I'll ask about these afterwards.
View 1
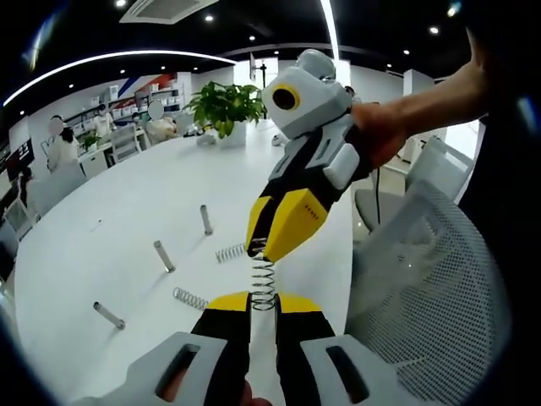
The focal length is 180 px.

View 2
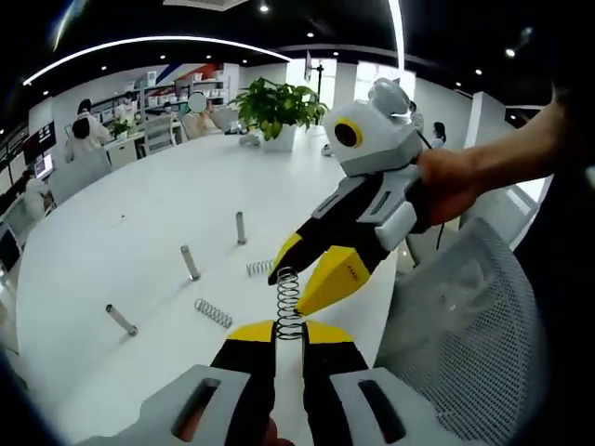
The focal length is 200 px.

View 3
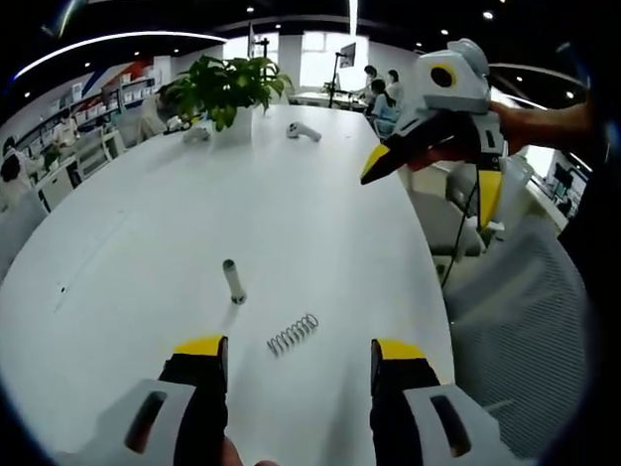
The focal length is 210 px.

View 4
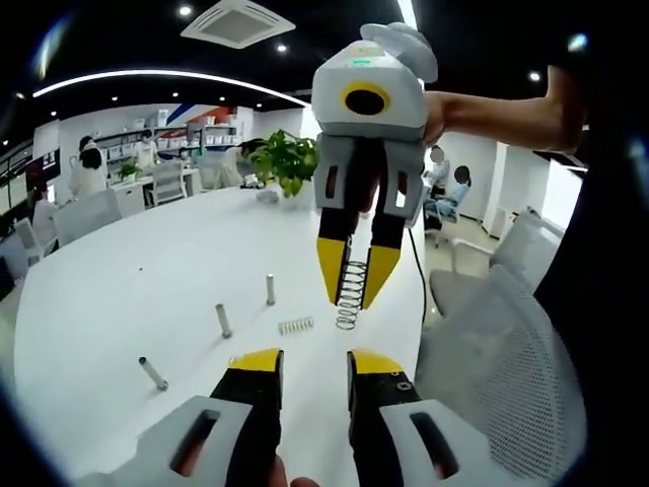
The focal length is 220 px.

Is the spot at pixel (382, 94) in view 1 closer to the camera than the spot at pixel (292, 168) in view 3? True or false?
False.

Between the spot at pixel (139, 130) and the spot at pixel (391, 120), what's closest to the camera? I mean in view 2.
The spot at pixel (391, 120).

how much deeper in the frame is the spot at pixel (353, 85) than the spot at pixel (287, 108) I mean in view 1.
366.9 centimeters.

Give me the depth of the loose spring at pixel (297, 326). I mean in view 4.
31.3 centimeters.

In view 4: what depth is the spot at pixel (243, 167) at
155.5 centimeters.

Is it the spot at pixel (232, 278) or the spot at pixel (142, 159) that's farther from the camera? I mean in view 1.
The spot at pixel (142, 159).

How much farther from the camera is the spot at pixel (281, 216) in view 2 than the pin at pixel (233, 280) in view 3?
21.1 centimeters.

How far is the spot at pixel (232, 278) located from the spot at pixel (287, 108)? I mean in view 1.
22.4 centimeters.

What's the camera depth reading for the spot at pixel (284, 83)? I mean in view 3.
58.9 centimeters.

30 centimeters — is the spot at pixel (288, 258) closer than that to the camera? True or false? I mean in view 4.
False.

